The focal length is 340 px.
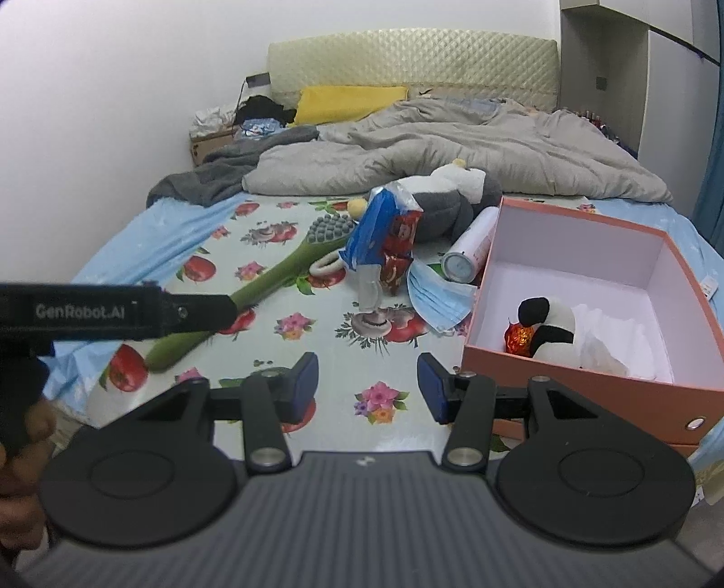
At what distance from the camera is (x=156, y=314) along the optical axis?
0.356 feet

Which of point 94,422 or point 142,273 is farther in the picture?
point 142,273

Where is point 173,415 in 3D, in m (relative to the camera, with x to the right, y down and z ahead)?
(-0.055, 0.038, 0.078)

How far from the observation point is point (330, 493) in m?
0.051

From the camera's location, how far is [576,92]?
1.598 metres

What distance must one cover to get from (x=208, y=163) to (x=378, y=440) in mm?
1109

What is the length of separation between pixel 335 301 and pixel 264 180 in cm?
52.9

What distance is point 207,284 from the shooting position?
0.561 m

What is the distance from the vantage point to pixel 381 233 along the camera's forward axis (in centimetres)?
49.4

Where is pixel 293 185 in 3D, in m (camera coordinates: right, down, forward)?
(-0.189, -0.251, 0.836)

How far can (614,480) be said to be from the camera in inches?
1.71

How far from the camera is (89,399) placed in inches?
11.43

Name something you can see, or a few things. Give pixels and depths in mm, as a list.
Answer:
- small plush toy (550, 328): 323 mm

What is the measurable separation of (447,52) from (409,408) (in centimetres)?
200.2

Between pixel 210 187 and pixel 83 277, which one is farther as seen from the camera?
pixel 210 187

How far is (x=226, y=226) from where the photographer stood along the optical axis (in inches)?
28.28

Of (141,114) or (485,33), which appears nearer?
(141,114)

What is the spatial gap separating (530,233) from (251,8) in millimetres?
2249
